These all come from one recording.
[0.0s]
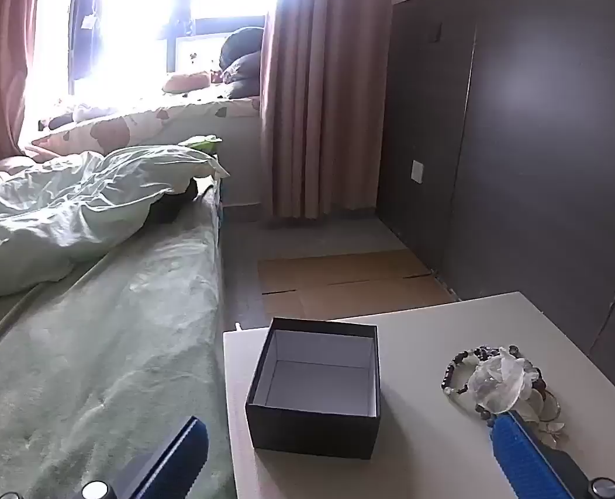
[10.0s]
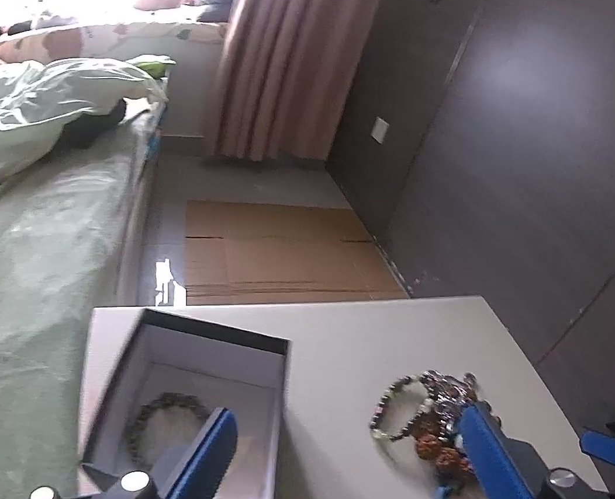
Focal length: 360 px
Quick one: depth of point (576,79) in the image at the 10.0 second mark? 22.8 in
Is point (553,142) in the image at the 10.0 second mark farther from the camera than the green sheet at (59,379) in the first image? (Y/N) Y
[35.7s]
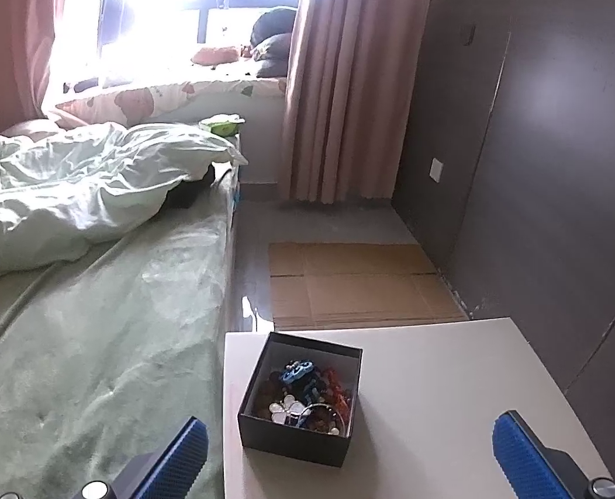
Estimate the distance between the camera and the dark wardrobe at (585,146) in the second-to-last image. 22.6 in
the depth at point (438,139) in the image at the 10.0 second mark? 41.4 in
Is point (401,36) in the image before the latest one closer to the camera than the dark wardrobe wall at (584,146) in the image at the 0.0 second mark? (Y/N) N
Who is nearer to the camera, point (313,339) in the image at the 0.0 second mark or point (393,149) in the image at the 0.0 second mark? point (313,339) in the image at the 0.0 second mark
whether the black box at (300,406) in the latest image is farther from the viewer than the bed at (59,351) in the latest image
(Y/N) N
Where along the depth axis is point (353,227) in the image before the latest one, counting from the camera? 56.6 in
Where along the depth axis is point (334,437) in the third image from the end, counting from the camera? 10.2 in
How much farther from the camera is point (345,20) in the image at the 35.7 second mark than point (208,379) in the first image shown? 39.2 in
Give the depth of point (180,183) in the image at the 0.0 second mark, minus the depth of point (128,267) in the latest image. 8.3 in
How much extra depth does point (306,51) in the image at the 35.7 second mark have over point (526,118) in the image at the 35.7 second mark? 21.5 in
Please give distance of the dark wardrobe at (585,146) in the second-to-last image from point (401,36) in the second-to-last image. 36.8 in
